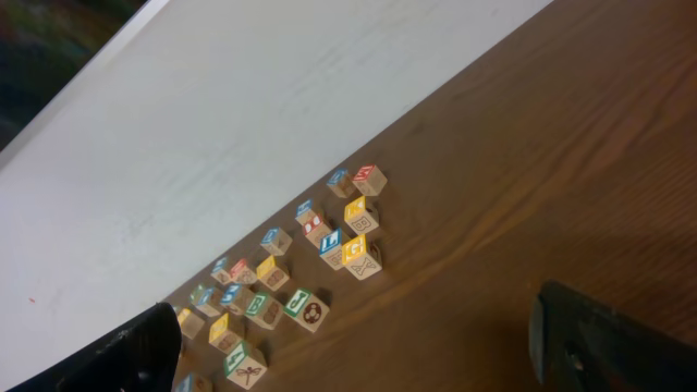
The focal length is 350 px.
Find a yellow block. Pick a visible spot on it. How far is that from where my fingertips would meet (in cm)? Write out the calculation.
Where the fingertips would meet: pixel (344, 324), depth ≈ 9.5 cm
Yellow block: pixel (354, 249), depth ≈ 36.2 cm
Ahead = object depth - fingertip depth = 36.2 - 9.5 = 26.7 cm
Right of the fingertips ≈ 1.0 cm
Down from the fingertips ≈ 2.2 cm
Straight-line distance = √(ahead² + right² + down²) = √(26.7² + 1.0² + 2.2²) = 26.8 cm
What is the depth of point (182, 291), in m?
0.678
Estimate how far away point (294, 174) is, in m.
0.627
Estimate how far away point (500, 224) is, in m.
0.304
